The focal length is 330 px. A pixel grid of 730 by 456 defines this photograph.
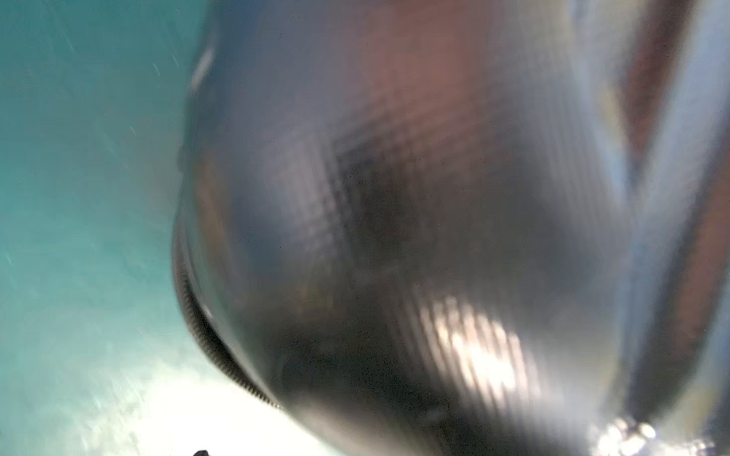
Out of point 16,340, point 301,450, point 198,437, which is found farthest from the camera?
point 301,450

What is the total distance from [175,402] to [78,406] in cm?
5.4

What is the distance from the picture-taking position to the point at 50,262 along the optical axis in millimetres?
171

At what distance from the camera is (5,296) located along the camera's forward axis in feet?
0.53

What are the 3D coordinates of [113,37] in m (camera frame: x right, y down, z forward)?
(-0.153, -0.108, 0.190)

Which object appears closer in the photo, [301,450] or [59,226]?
[59,226]

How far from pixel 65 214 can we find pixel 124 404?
0.11 m

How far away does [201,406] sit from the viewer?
0.21 meters

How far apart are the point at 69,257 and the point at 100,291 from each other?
2.5 cm

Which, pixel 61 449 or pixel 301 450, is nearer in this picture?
pixel 61 449

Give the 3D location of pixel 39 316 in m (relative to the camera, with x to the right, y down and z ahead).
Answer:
(-0.188, 0.048, 0.168)

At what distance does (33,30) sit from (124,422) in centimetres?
22.2

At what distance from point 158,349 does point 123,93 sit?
0.15 metres

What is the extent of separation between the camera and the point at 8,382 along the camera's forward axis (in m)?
0.16

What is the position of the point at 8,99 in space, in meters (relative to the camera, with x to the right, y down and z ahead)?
(-0.197, -0.067, 0.164)

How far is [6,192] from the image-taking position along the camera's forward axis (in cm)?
16.3

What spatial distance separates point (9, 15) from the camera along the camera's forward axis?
6.52 inches

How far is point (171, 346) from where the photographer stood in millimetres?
198

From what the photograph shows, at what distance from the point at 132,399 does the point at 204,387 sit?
0.139ft

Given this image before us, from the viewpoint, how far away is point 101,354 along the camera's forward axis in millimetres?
181

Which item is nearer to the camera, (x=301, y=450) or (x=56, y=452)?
(x=56, y=452)

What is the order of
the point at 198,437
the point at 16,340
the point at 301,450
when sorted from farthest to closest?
the point at 301,450 → the point at 198,437 → the point at 16,340

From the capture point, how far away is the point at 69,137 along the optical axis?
177 mm
